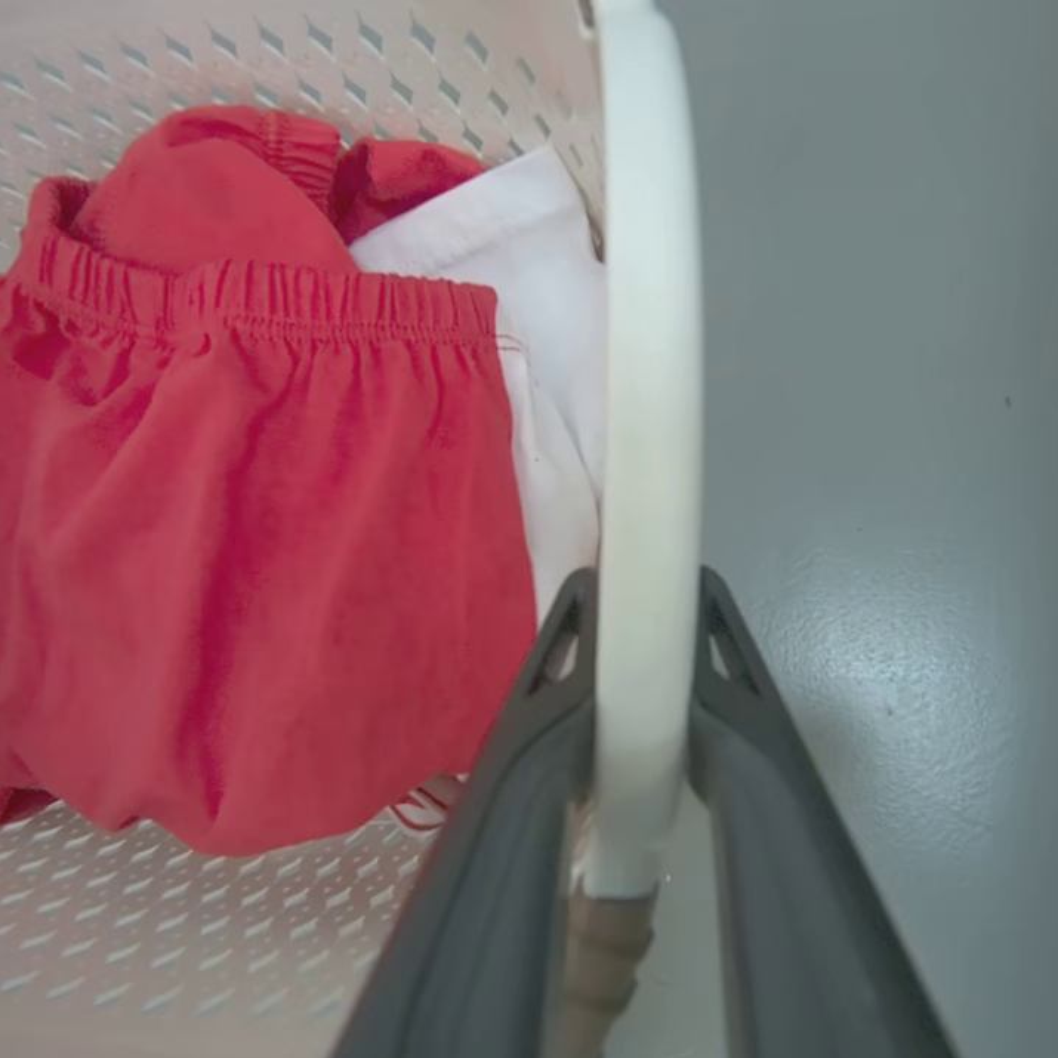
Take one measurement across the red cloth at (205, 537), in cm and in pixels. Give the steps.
True span ≈ 17.0 cm
Endpoints: (193, 846), (224, 108)
Span in pixels = √((224 − 193)² + (846 − 108)²) = 739 px
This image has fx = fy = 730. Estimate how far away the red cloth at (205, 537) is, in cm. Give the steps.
Depth = focal length × true span / span in pixels = 730 × 17.0 / 739 = 16.8 cm
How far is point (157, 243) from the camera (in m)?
0.167
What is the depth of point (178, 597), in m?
0.152
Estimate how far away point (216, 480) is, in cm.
15.2
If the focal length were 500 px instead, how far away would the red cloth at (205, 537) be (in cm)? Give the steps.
Depth = focal length × true span / span in pixels = 500 × 17.0 / 739 = 11.5 cm
